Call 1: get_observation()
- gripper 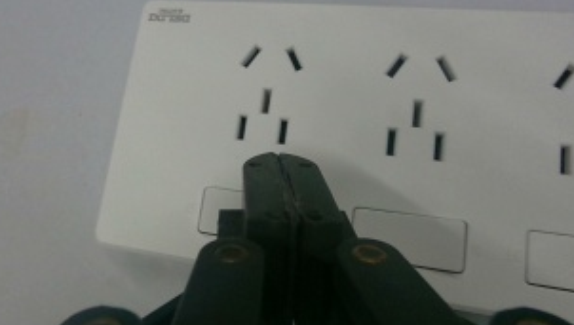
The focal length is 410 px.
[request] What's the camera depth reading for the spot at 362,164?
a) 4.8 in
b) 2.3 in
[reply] a)
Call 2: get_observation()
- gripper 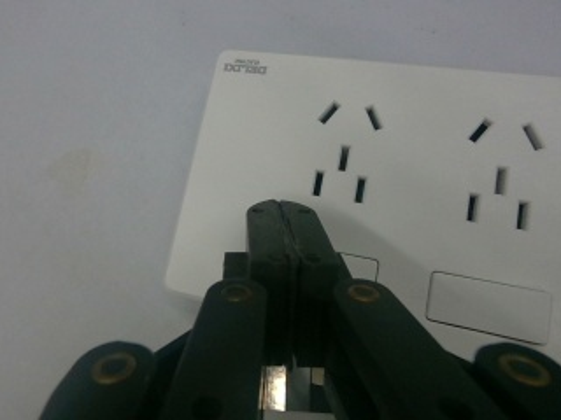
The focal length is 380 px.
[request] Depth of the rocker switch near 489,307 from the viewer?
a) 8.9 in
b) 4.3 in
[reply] b)
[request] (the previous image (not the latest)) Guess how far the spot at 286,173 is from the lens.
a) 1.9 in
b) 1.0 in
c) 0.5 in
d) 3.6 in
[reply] d)
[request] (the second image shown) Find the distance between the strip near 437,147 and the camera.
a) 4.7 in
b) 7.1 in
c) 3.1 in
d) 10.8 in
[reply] a)
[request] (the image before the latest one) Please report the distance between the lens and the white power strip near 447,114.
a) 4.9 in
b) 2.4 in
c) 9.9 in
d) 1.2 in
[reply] a)
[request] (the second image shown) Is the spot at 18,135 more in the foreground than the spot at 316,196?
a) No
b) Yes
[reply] a)
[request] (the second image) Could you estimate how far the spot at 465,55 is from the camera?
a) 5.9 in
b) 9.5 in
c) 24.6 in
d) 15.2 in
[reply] a)
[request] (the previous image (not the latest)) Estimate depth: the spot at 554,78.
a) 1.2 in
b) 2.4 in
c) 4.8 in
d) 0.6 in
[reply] c)
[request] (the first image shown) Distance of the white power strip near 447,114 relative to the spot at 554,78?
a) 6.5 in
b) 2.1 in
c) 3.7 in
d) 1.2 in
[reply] d)
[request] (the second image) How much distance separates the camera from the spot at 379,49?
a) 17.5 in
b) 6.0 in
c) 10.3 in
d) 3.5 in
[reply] b)
